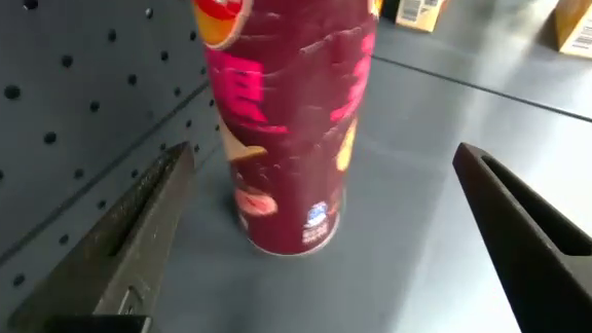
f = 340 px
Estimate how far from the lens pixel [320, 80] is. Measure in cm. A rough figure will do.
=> 11
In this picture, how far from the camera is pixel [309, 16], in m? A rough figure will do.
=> 0.10
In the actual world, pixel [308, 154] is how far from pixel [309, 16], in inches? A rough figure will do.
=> 2
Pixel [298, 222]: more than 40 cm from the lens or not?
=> no
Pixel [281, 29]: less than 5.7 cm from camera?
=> no
